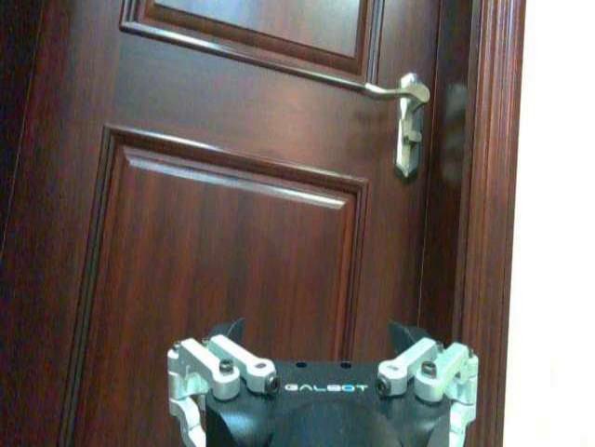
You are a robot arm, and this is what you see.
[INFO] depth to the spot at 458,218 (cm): 45.4
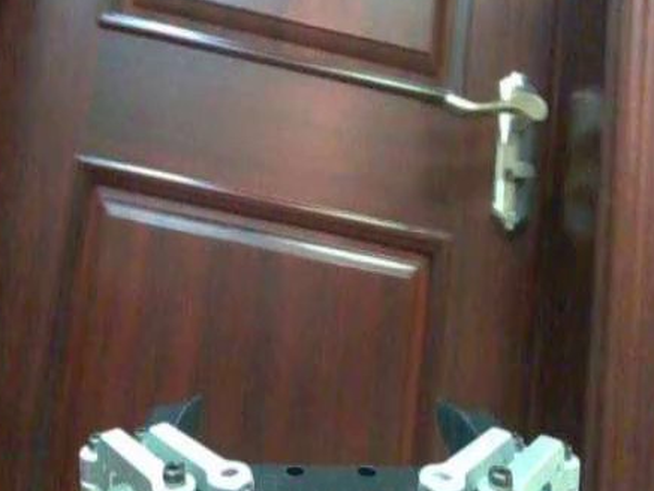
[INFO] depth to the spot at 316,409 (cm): 54.9
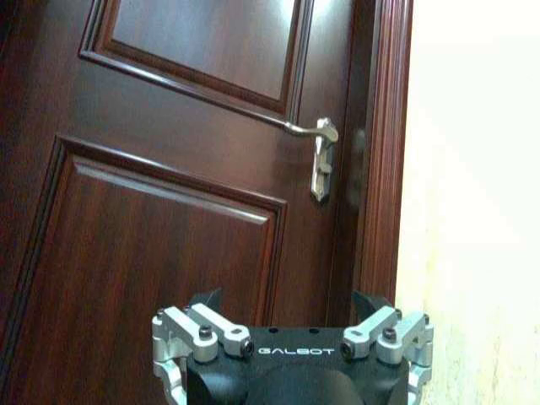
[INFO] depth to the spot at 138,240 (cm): 50.6
